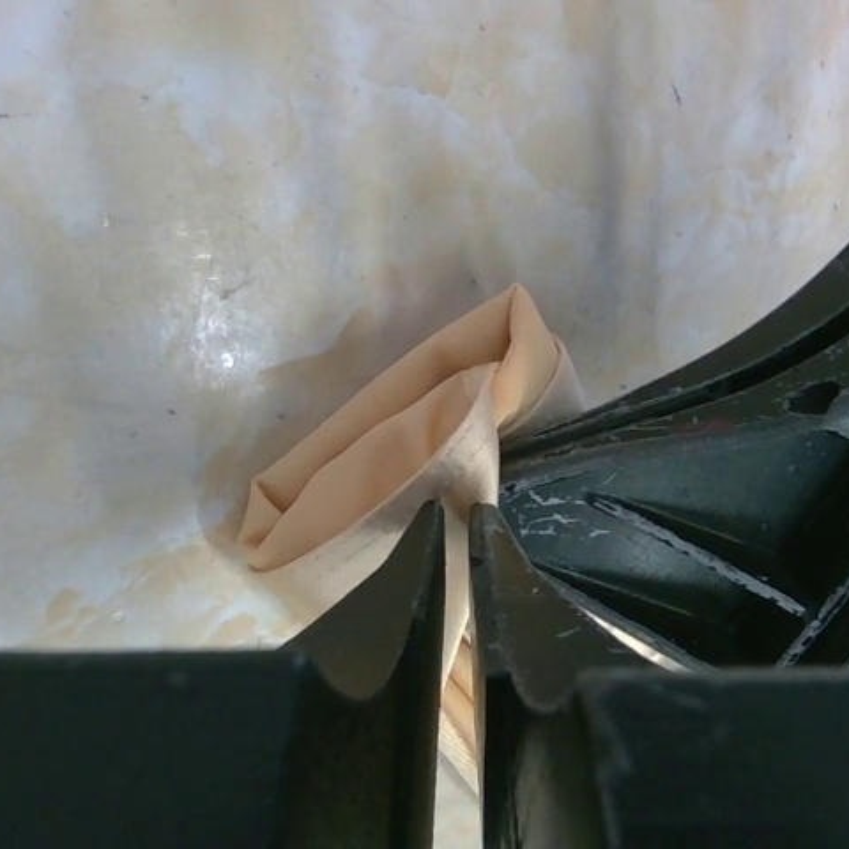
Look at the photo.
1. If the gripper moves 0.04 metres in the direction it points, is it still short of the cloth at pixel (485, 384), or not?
no
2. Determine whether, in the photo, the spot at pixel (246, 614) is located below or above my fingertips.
below
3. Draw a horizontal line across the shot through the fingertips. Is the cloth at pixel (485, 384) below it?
no
